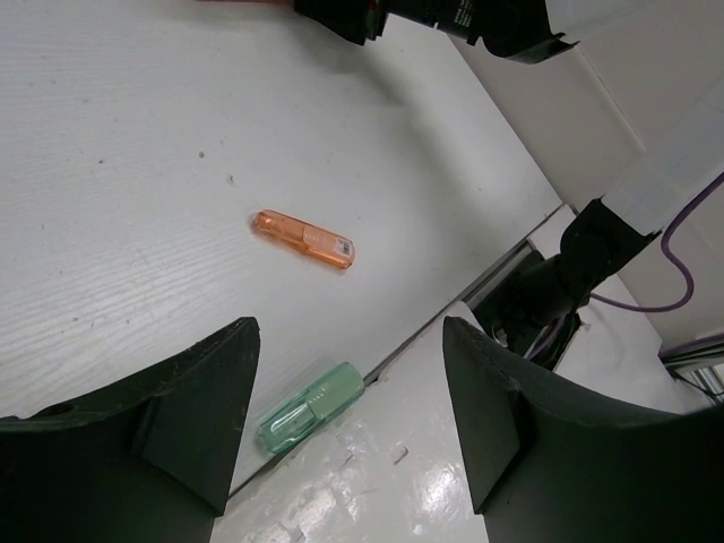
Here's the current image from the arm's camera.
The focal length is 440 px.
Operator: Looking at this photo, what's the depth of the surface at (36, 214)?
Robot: 24.3 centimeters
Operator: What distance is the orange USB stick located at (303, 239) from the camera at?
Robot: 33.8 centimeters
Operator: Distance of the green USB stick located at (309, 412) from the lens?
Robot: 27.9 centimeters
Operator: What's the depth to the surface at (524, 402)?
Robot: 7.6 centimeters
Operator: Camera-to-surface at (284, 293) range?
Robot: 32.0 centimeters
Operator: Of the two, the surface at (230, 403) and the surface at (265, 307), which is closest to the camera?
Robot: The surface at (230, 403)
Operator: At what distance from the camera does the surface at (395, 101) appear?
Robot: 53.9 centimeters
